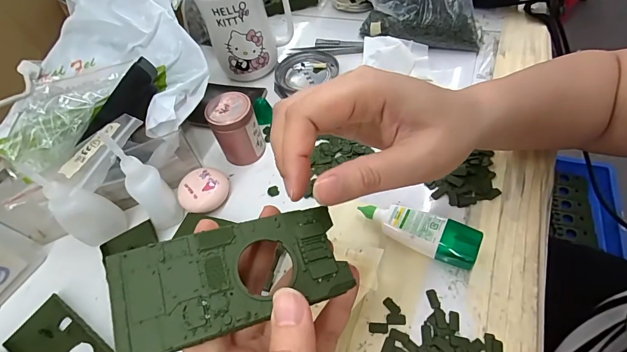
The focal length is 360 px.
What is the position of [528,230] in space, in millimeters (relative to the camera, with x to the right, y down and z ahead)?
(179, 45, 300)

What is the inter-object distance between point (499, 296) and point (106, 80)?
392 mm

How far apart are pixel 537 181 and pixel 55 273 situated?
447 millimetres

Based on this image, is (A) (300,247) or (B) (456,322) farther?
(B) (456,322)

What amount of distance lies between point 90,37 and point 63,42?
0.092ft

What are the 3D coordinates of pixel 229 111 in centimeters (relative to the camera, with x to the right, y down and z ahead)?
(-7.9, -6.1, 33.8)

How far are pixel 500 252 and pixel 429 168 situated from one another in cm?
15.7

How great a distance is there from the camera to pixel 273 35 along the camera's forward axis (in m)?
0.450

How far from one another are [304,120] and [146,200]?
0.207 meters

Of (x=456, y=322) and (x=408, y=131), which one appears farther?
(x=456, y=322)

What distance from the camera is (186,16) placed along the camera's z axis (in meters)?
0.491

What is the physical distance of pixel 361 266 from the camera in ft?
0.869

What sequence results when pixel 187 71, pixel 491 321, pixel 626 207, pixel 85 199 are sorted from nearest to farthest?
1. pixel 491 321
2. pixel 85 199
3. pixel 187 71
4. pixel 626 207

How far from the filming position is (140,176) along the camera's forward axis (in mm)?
309

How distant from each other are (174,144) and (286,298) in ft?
0.743

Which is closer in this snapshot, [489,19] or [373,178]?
[373,178]

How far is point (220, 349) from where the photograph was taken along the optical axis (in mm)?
161

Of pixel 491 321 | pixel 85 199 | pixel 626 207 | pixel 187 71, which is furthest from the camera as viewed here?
pixel 626 207

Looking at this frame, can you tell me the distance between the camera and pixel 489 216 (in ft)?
1.016

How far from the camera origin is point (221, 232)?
6.68 inches

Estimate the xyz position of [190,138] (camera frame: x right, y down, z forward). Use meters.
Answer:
(-0.142, -0.043, 0.416)

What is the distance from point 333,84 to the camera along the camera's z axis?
0.178 metres

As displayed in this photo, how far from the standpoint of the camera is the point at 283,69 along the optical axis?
0.467 meters
